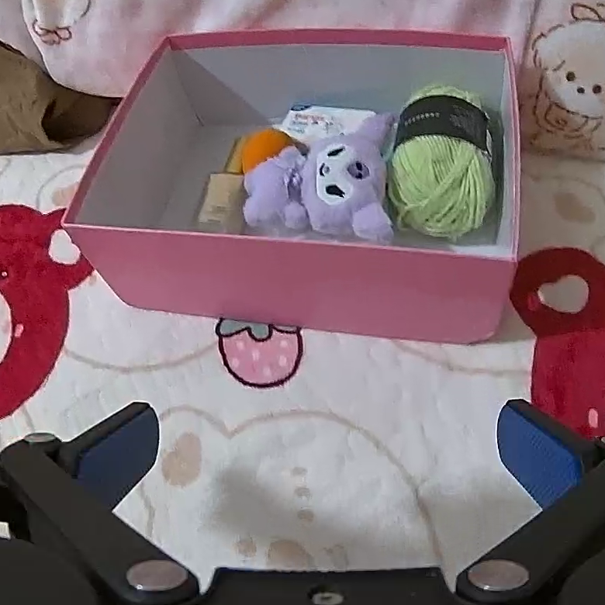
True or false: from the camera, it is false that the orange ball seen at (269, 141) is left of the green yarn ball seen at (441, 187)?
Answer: false
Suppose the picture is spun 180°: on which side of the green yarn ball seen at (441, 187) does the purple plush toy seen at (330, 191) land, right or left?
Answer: right
